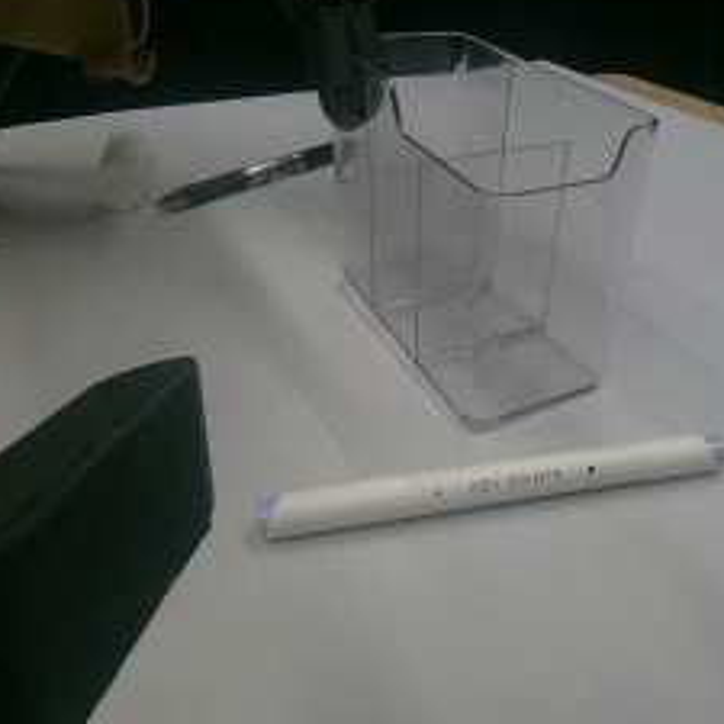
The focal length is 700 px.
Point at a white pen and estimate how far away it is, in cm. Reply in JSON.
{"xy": [487, 484], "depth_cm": 20.9}
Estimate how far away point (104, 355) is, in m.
0.277
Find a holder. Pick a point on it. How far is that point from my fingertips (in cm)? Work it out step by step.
Where the fingertips would meet: at (515, 378), depth: about 11.2 cm
Holder: at (503, 226), depth: about 20.2 cm
Forward = object depth - fingertip depth = 20.2 - 11.2 = 9.0 cm
Right of the fingertips: about 0.4 cm
Down from the fingertips: about -3.9 cm
Total distance = sqrt(forward^2 + right^2 + down^2) = sqrt(9.0^2 + 0.4^2 + (-3.9)^2) = 9.8 cm
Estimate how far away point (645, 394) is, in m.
0.261
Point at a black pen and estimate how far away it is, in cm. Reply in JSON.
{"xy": [246, 175], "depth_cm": 41.8}
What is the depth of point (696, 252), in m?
0.359
